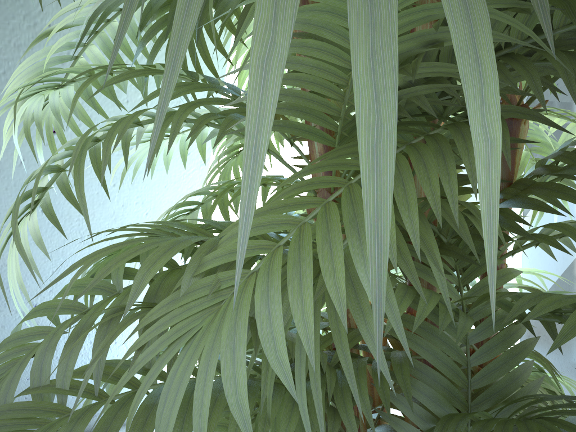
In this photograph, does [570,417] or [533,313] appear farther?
[570,417]

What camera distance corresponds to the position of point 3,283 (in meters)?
1.48

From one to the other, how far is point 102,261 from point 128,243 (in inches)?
4.6

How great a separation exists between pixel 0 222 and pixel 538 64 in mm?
1362

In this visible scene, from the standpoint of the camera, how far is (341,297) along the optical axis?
276 millimetres

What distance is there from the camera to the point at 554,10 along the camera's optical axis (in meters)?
0.35

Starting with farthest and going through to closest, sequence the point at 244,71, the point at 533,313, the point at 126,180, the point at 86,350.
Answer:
the point at 86,350
the point at 126,180
the point at 244,71
the point at 533,313

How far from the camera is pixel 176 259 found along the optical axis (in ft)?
5.47

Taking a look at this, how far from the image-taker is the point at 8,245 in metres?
1.40

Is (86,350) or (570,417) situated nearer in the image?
(570,417)

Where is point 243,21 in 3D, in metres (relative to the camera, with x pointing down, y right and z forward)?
(-0.21, -0.05, 0.54)

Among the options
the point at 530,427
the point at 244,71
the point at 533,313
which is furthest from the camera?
the point at 244,71

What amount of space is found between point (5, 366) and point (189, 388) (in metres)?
0.15

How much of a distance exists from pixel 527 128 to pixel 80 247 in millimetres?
1331

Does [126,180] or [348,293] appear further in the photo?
[126,180]

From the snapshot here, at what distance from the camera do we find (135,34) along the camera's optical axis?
0.67 meters

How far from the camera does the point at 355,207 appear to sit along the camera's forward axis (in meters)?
0.32

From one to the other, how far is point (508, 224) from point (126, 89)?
0.46 meters

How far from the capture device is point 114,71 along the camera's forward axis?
53cm

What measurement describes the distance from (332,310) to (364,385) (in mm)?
112

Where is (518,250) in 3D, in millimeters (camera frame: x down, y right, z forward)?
(33, 224, 486)

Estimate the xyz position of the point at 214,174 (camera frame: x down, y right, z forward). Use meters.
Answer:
(-0.06, -0.11, 0.73)

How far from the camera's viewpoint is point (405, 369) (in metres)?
0.42
